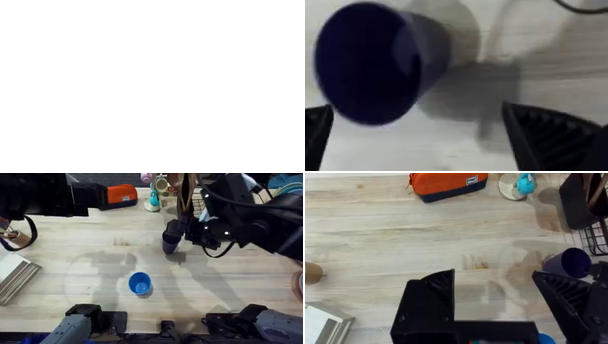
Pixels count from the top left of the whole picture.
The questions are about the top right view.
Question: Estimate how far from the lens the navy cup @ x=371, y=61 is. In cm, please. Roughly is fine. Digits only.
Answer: 30

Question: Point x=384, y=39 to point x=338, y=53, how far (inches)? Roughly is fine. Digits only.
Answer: 3

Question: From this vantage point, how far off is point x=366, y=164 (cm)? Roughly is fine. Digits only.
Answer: 36

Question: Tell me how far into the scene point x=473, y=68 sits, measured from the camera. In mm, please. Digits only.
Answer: 317

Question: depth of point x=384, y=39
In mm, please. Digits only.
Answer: 320

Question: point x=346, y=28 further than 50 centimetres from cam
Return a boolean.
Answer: false

